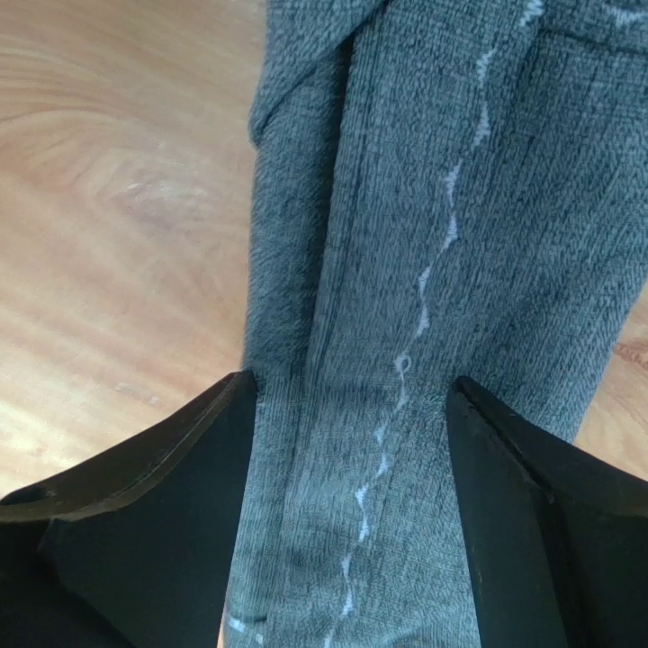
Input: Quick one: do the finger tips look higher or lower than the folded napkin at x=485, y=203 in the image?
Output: lower
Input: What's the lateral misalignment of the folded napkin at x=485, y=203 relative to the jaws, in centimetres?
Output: right 3 centimetres
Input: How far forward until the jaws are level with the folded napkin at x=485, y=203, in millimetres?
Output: ~17 millimetres
